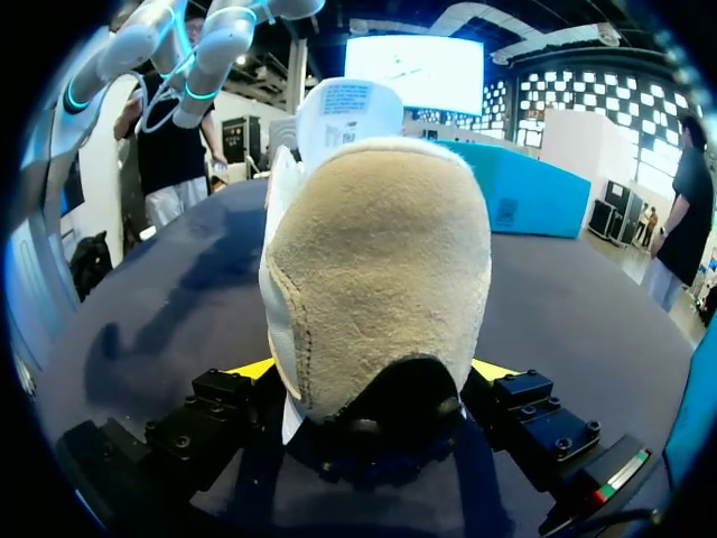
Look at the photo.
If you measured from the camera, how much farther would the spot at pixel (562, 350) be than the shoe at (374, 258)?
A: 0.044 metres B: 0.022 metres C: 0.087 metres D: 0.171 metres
C
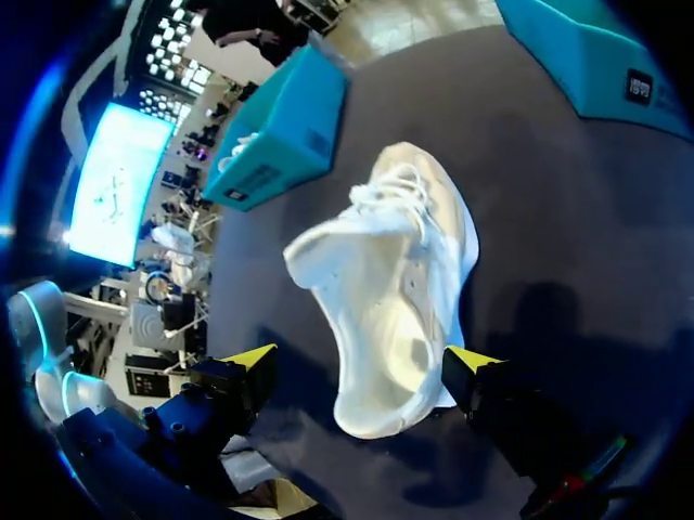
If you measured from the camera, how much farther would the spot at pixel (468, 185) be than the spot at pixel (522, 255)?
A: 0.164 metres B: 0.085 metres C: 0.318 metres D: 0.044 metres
D
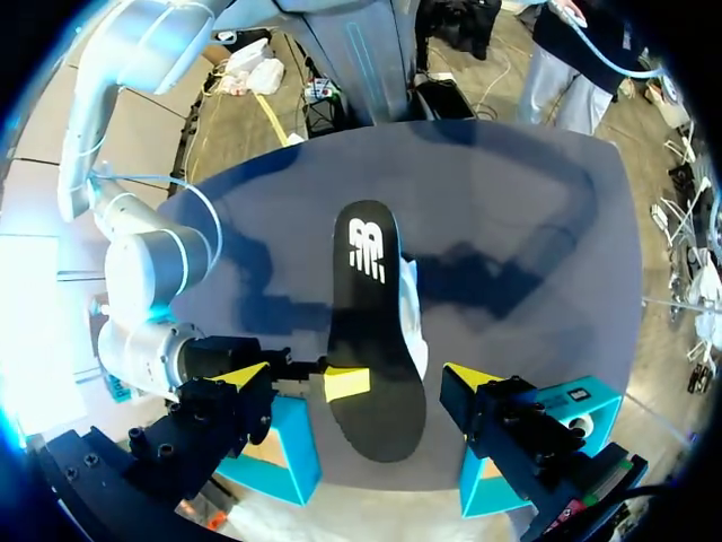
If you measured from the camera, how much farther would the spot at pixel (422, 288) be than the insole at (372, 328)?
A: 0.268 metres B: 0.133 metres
A
